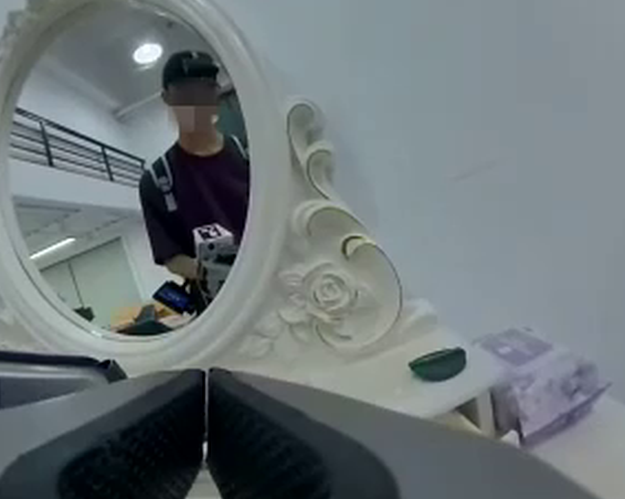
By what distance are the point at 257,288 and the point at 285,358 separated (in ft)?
0.33

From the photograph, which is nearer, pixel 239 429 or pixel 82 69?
pixel 239 429

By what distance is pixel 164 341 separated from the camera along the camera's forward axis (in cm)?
41.8

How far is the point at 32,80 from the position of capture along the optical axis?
0.41 m

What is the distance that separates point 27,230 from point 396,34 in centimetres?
66.9

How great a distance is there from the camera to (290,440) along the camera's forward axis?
0.08m

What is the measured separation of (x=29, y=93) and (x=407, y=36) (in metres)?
0.64

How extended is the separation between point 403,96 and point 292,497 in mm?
461

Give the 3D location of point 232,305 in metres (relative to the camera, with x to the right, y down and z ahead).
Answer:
(-0.096, 0.071, 0.407)

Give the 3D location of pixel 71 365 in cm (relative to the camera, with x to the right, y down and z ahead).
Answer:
(-11.7, 6.4, 13.7)

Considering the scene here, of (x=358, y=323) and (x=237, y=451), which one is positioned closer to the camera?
(x=237, y=451)

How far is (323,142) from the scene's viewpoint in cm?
40.7

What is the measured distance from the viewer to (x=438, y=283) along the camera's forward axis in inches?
17.70

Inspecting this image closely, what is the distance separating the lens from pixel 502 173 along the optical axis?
0.45 metres

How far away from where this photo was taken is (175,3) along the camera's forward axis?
377 millimetres

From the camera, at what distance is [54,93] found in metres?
0.42

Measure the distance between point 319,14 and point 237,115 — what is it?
0.618 feet

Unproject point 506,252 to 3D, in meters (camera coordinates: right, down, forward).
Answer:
(0.266, 0.009, 0.458)

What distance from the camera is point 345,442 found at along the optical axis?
2.86 inches

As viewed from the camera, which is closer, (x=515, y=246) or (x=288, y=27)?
(x=288, y=27)

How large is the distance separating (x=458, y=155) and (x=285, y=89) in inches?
9.62
